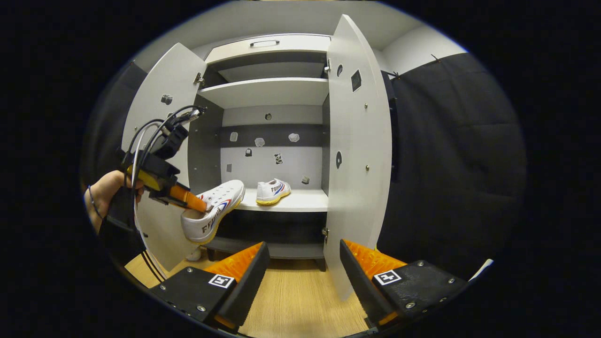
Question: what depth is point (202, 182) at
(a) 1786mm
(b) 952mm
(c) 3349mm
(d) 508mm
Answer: (d) 508mm

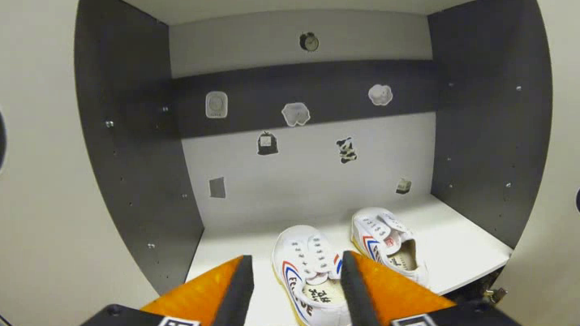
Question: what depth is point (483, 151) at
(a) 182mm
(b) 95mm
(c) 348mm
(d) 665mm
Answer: (c) 348mm

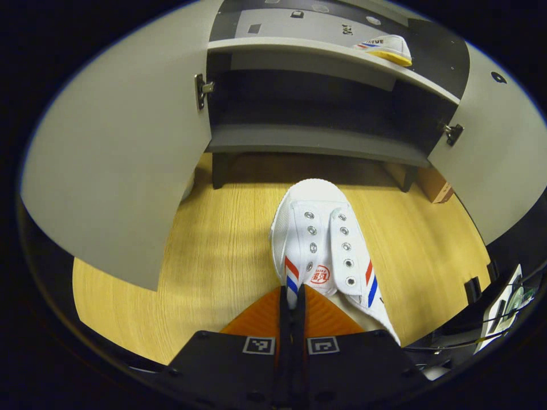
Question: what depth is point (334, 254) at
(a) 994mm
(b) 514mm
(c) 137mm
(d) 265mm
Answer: (c) 137mm

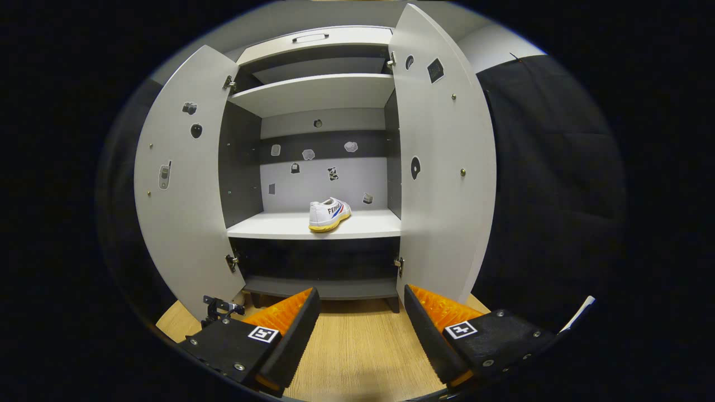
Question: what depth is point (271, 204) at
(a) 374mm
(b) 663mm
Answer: (b) 663mm

